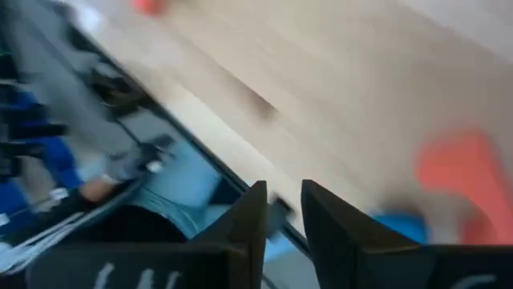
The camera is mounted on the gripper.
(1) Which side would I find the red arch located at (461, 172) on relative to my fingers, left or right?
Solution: For alignment with the red arch located at (461, 172), the direction of travel is right.
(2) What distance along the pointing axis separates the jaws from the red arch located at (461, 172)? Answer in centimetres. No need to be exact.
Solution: Projected onto the approach axis, the distance from the fingertips to the red arch located at (461, 172) comes to 3 cm.
